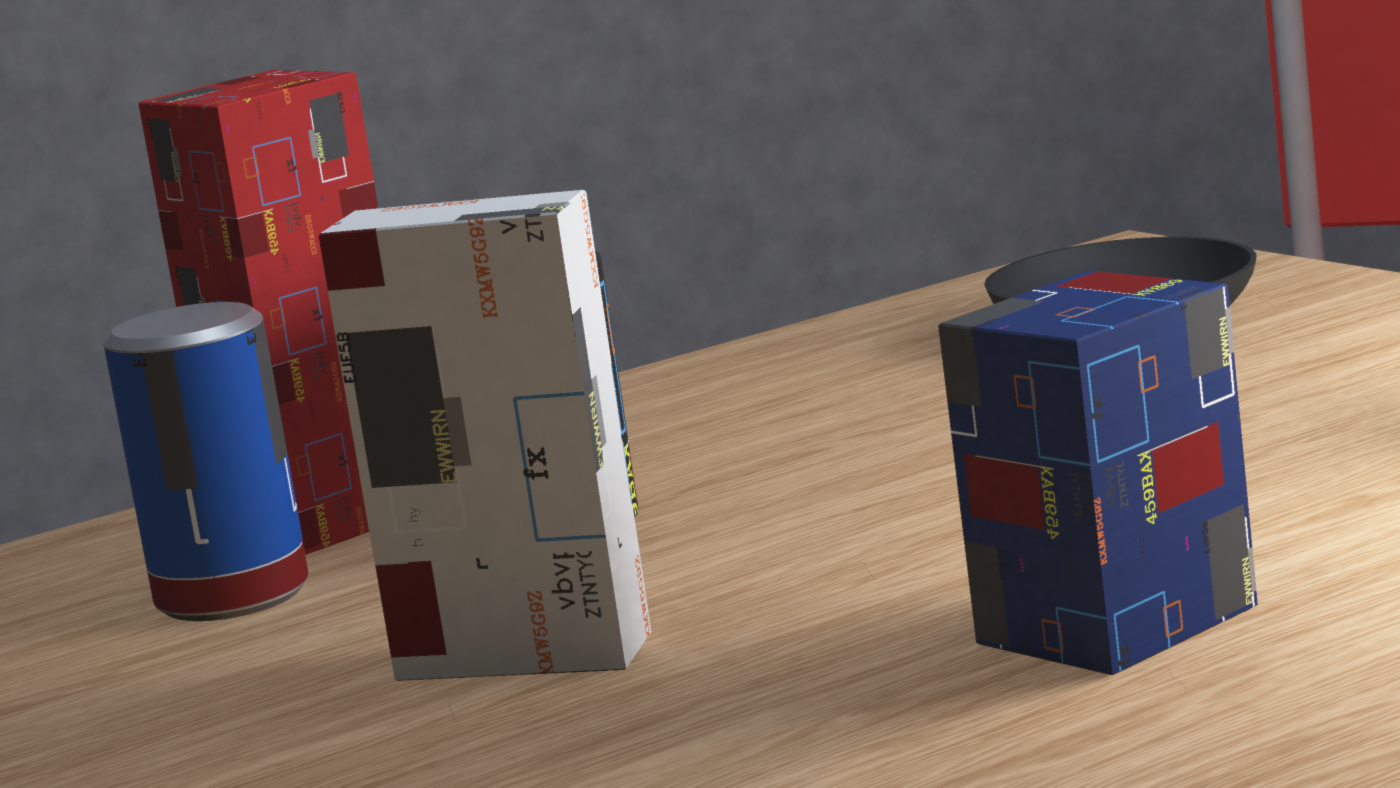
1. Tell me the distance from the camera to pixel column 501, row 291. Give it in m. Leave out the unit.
1.08
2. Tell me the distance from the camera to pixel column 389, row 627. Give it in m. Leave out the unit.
1.13
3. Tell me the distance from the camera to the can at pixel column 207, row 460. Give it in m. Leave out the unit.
1.22
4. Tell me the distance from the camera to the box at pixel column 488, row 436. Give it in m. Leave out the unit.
1.10
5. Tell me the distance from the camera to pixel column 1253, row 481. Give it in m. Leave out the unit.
1.23
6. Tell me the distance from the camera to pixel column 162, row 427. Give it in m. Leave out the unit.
1.21
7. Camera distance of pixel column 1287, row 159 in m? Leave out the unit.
2.75
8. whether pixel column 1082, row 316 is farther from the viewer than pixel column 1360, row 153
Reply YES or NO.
NO
